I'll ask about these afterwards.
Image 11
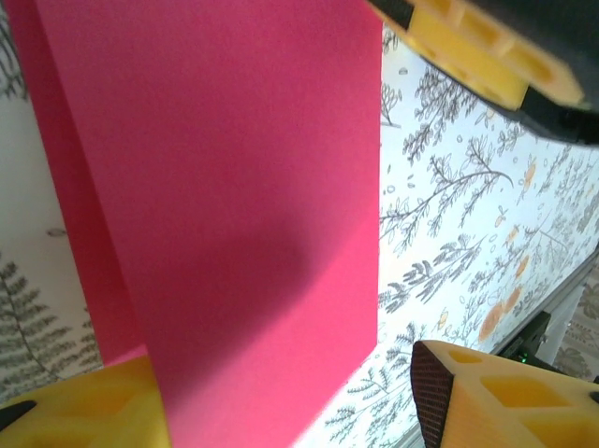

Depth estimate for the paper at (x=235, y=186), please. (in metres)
0.091 metres or so.
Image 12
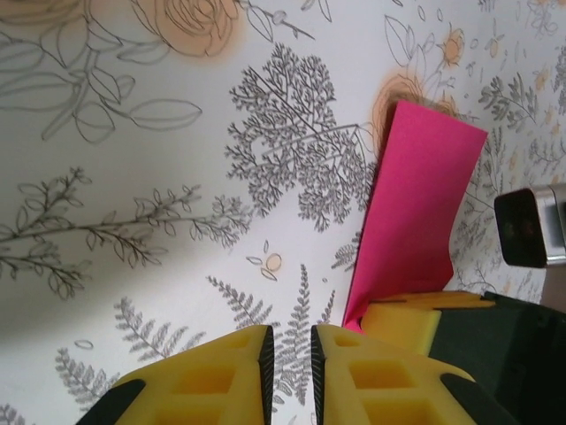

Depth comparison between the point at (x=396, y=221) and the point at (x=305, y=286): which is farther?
The point at (x=396, y=221) is deeper.
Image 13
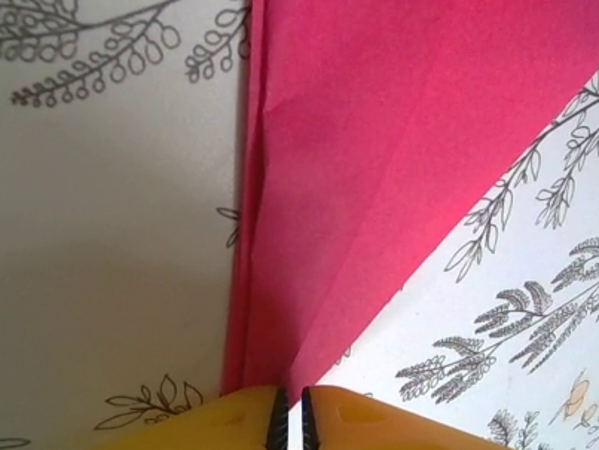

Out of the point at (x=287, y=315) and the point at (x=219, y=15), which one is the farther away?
The point at (x=287, y=315), it's more distant.
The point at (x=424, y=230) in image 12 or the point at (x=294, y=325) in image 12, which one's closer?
The point at (x=294, y=325) in image 12, it seems.
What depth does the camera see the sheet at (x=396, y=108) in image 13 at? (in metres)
The camera is 0.085 metres from the sheet at (x=396, y=108) in image 13.
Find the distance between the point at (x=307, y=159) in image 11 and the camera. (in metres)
Depth: 0.108 metres.
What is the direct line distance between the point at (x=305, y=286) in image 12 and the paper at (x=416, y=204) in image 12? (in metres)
Close to 0.082 metres.
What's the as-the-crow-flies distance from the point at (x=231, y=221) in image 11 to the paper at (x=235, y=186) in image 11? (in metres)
My estimate is 0.009 metres.
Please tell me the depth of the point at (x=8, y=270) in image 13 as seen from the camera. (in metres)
That's 0.062 metres.
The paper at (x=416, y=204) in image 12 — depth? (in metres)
The depth is 0.188 metres.
